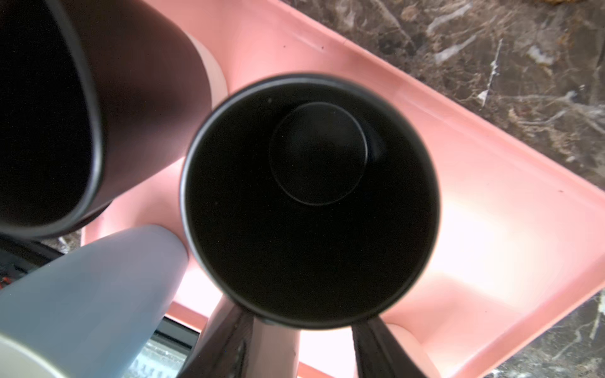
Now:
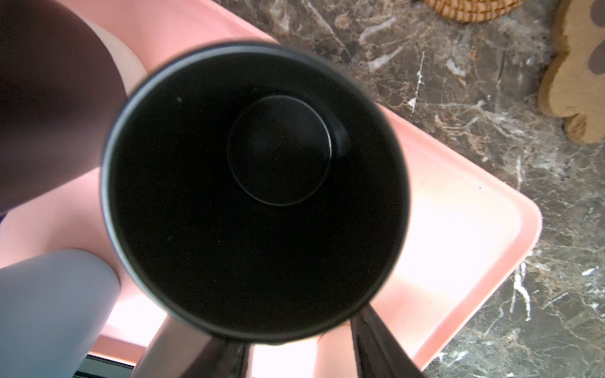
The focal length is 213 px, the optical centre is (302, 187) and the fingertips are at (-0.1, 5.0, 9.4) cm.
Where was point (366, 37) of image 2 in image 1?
[435, 27]
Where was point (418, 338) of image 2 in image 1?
[468, 350]
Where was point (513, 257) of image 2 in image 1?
[601, 274]
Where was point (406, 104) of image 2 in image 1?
[475, 97]
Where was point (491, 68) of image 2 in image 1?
[588, 53]
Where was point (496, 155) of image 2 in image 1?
[586, 154]
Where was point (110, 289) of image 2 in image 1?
[180, 262]
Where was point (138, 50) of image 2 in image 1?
[219, 54]
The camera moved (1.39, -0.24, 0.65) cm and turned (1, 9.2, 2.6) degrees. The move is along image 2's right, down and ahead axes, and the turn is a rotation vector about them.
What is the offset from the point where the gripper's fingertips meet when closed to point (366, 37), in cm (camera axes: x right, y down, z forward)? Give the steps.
Same point in image 1: (435, 27)
Lens distortion: small
With the camera's turn undone = (435, 27) rotated by (-1, -9.2, -2.6) degrees = (384, 40)
Disparity in x = 384 - 366 = 18 px
Pixels from centre = 384 - 302 = 82 px
Depth = (focal length × move right - pixels from centre × move ahead) / disparity = (213 × 1.39 - 82 × 0.65) / 18 = (296.07 - 53.3) / 18 = 242.77 / 18 = 13.5 cm
Right of the camera ≈ 4.1 cm
Down from the camera ≈ -9.0 cm
Offset = (right, down, depth) - fingertips = (4.1, -9.0, 13.5) - (-0.1, 5.0, 9.4) = (4.2, -14.0, 4.1) cm
Between the fingers? no
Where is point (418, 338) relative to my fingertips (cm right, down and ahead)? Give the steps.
Same point in image 1: (468, 350)
Lens distortion: small
With the camera's turn undone = (468, 350) rotated by (-1, -9.2, -2.6) degrees = (427, 332)
Disparity in x = 427 - 418 = 9 px, too small to triangulate
Depth ≈ 21.3 cm
Right of the camera ≈ 11.6 cm
Down from the camera ≈ 14.2 cm
Offset = (right, down, depth) - fingertips = (11.6, 14.2, 21.3) - (-0.1, 5.0, 9.4) = (11.7, 9.2, 11.9) cm
Between the fingers? no
